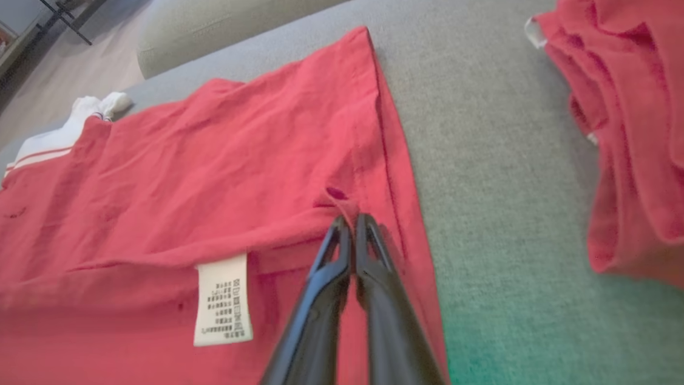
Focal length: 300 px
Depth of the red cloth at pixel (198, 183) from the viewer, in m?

Roughly 0.180 m.

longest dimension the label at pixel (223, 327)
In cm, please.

About 3.1 cm, I think.

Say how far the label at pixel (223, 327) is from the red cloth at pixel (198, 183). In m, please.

Around 0.100 m.

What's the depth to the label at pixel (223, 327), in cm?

The depth is 11.0 cm.

